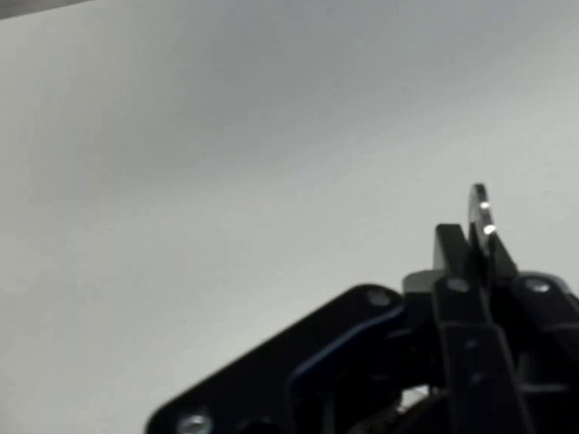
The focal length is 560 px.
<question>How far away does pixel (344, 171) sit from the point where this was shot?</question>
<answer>about 25.0 cm</answer>
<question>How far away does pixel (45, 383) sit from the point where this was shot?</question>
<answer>about 26.5 cm</answer>
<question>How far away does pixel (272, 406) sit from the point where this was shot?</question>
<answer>about 9.2 cm</answer>
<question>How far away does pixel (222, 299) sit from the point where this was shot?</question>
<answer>about 25.8 cm</answer>
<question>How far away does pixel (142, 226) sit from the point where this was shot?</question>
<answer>about 25.7 cm</answer>
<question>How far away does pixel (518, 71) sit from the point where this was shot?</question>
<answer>about 24.2 cm</answer>
